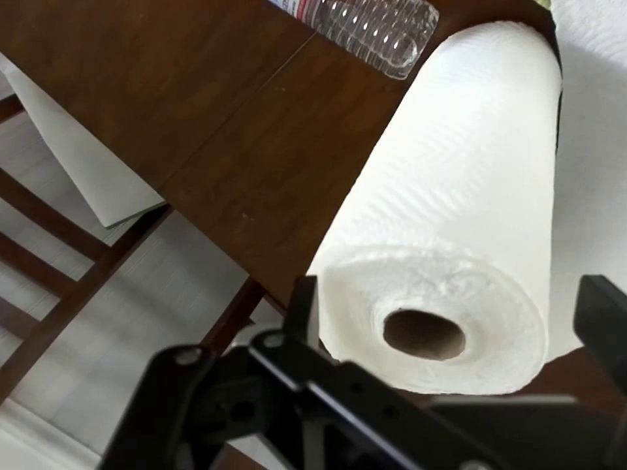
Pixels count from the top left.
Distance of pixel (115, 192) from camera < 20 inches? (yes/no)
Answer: No.
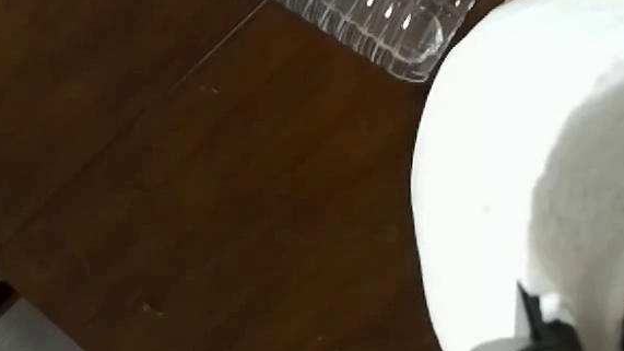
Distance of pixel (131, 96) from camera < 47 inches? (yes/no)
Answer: Yes.
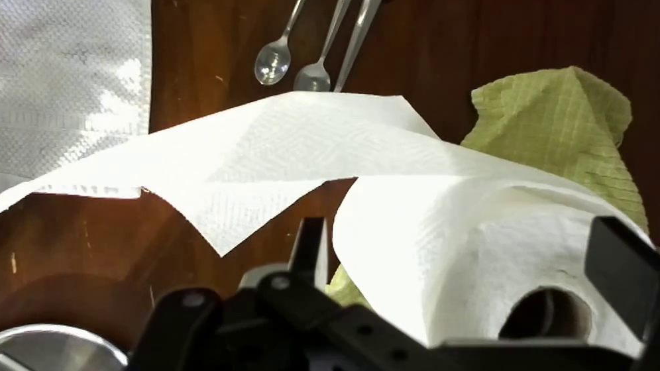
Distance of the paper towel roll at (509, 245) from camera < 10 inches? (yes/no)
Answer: Yes.
